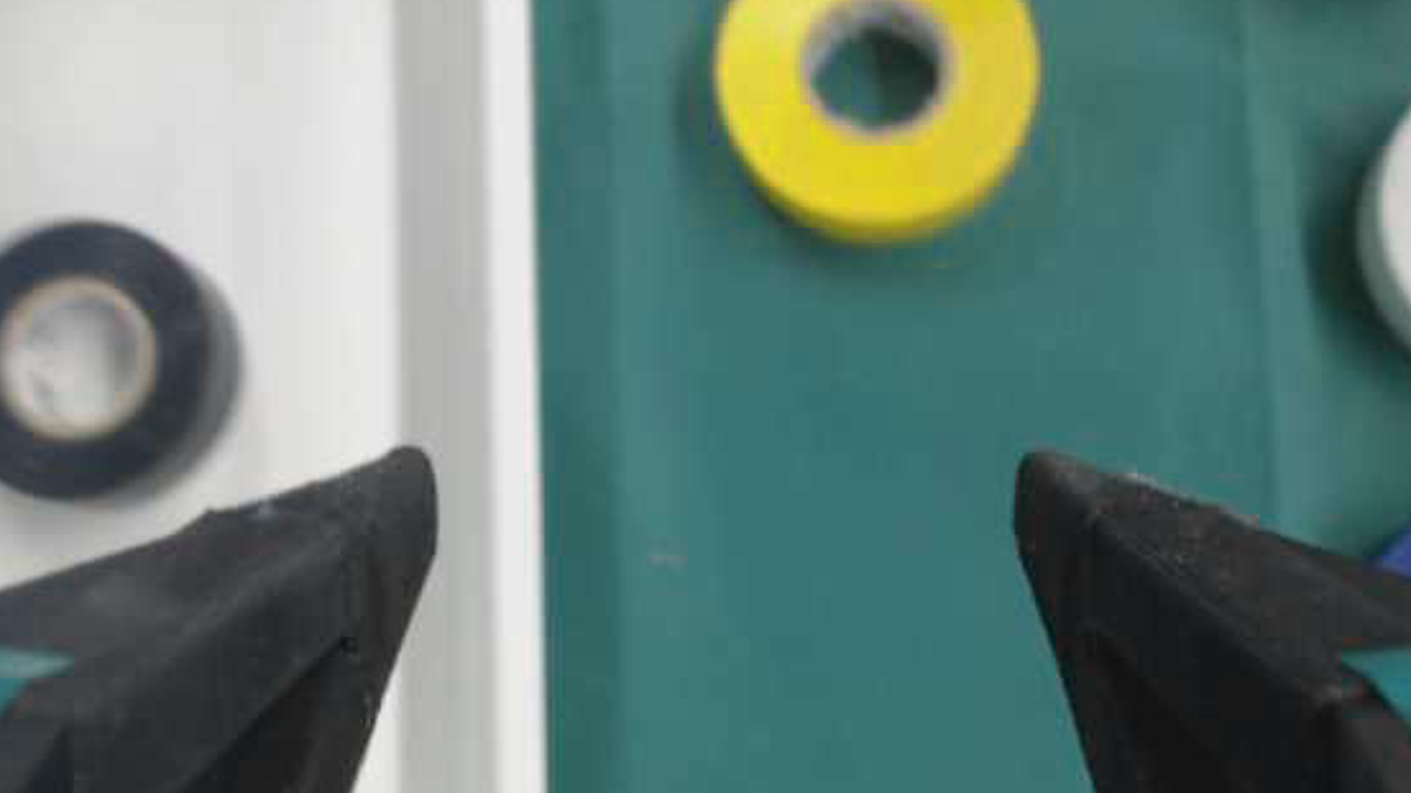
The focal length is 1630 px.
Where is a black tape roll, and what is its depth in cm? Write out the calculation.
Pixel: (100, 264)
Edge pixels: (44, 228), (129, 483)
Apparent size = sqrt((129 - 44)^2 + (483 - 228)^2) = 269 px
Actual size ≈ 6.5 cm
Depth = focal length * actual size / apparent size = 1630 * 6.5 / 269 = 39.4 cm
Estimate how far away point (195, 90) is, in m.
0.412
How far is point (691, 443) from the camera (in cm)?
39.0
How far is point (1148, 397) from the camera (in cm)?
38.3
